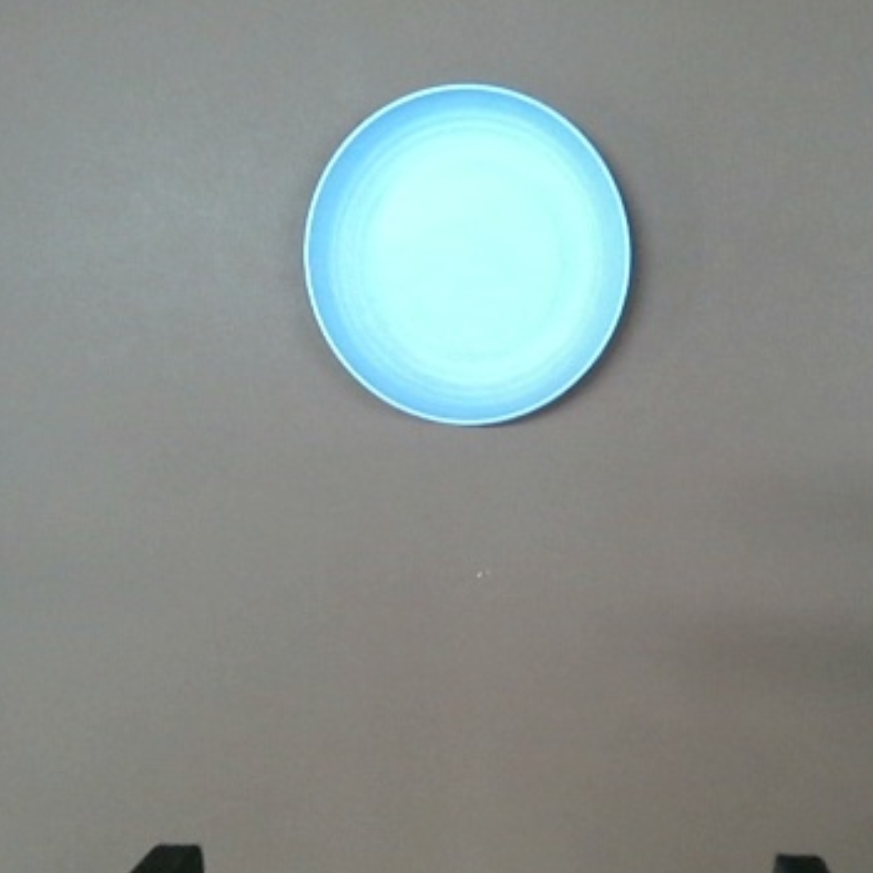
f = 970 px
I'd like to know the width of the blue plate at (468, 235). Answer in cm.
around 19.9 cm
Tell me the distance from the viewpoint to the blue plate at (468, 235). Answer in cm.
around 59.9 cm
